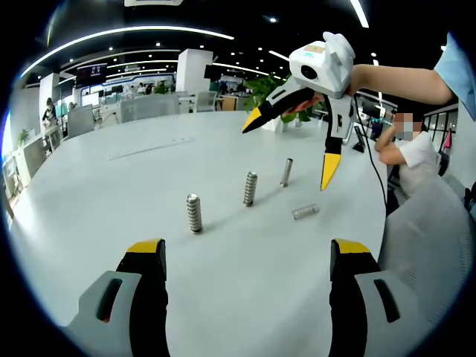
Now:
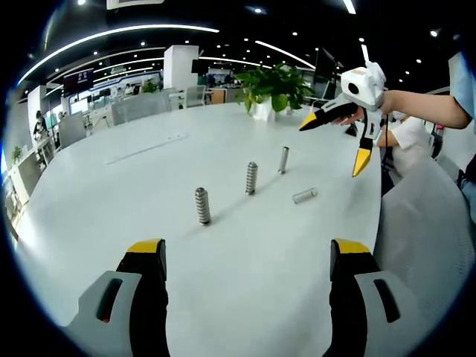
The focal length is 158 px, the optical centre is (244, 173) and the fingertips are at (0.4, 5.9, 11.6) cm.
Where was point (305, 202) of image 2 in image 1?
[305, 218]
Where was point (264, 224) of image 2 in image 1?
[259, 239]
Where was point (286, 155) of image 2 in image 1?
[289, 168]
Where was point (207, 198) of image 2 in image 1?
[199, 205]
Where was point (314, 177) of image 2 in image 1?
[317, 193]
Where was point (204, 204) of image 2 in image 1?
[196, 211]
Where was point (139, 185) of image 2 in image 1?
[136, 184]
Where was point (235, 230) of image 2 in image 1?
[227, 242]
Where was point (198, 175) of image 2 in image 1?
[198, 181]
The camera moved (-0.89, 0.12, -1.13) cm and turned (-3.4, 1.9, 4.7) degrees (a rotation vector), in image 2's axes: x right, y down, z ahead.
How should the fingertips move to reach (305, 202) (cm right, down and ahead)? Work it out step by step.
Same point in image 1: (305, 218)
Lens distortion: small
With the camera's turn undone = (305, 218) rotated by (3.4, -1.9, -4.7) degrees = (301, 203)
Shift in x = 301 - 305 = -4 px, too small to triangulate
Estimated depth: about 25.5 cm
Right of the camera: about 10.5 cm
Down from the camera: about 5.0 cm
Offset = (right, down, depth) - fingertips = (10.5, 5.0, 25.5) - (0.4, 5.9, 11.6) = (10.1, -0.9, 13.9) cm
If I closed now, would that point be between the fingertips? no
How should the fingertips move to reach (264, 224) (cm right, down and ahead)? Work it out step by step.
Same point in image 1: (259, 239)
Lens distortion: small
With the camera's turn undone = (259, 239) rotated by (3.4, -1.9, -4.7) degrees = (258, 227)
Shift in x = 258 - 264 = -6 px, too small to triangulate
Estimated depth: about 21.3 cm
Right of the camera: about 2.8 cm
Down from the camera: about 7.2 cm
Offset = (right, down, depth) - fingertips = (2.8, 7.2, 21.3) - (0.4, 5.9, 11.6) = (2.4, 1.3, 9.7) cm
If I closed now, would that point be between the fingertips? no
